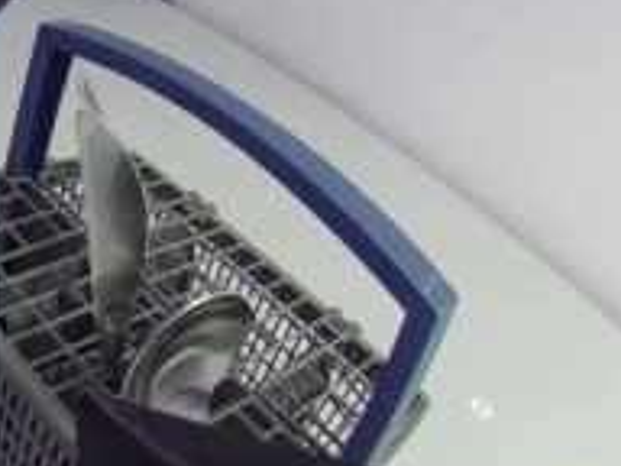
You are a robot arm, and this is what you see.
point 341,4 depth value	0.851 metres
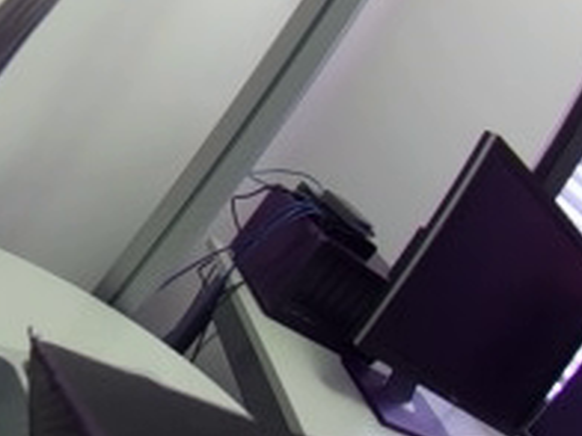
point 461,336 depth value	1.343 metres
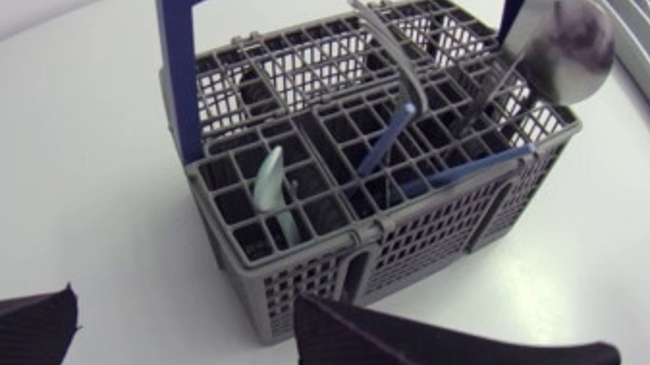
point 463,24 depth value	0.284 metres
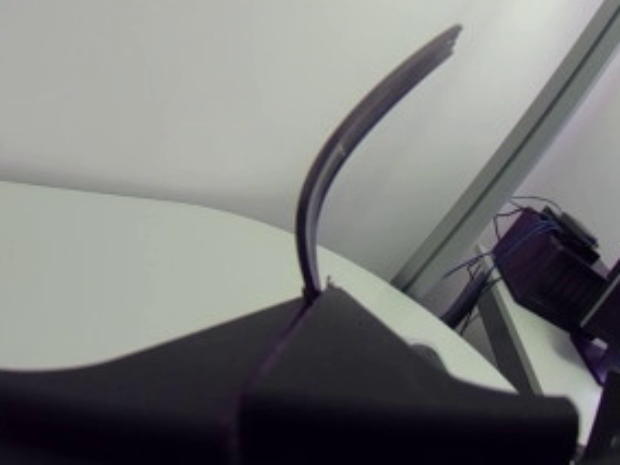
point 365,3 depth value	0.689 metres
